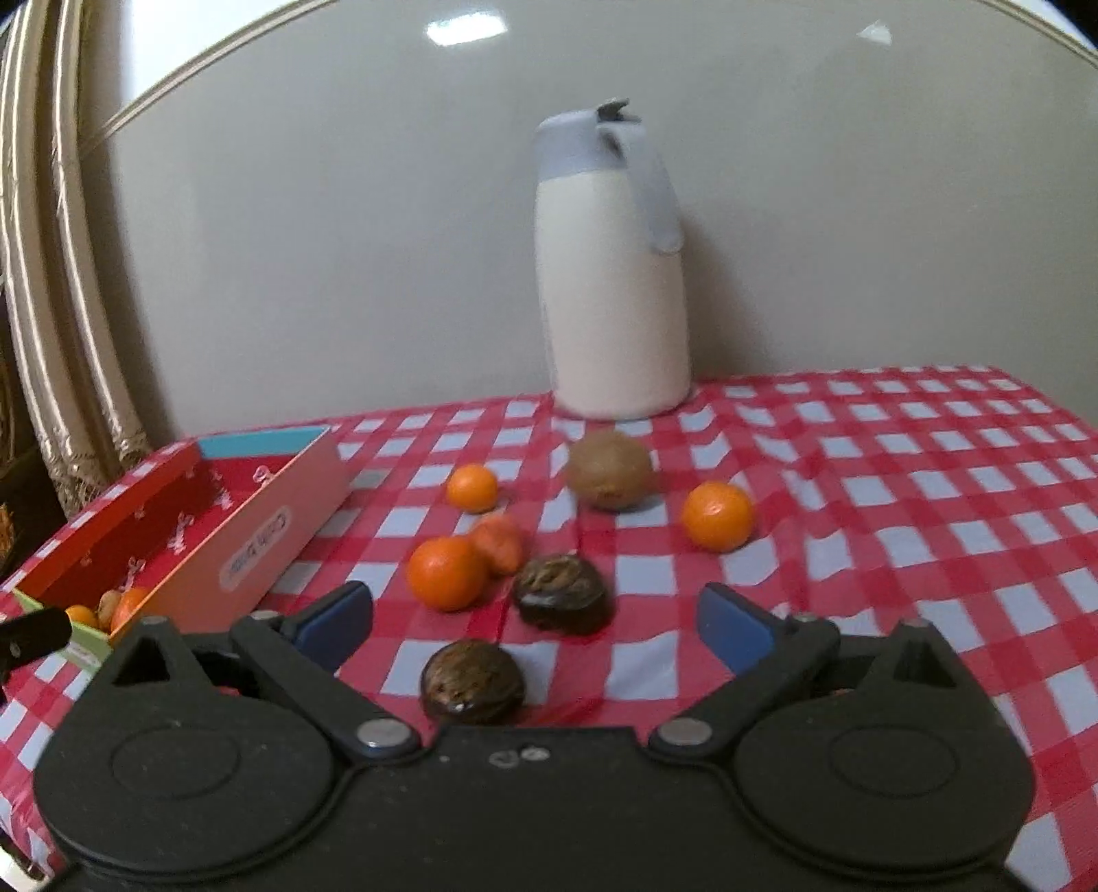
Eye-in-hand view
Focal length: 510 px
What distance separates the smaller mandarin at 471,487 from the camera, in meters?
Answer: Roughly 0.314 meters
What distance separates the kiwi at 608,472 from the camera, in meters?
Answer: Roughly 0.287 meters
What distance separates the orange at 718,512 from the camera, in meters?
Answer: Roughly 0.239 meters
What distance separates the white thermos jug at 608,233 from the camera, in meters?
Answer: Roughly 0.351 meters
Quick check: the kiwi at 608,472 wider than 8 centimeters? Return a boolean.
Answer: False
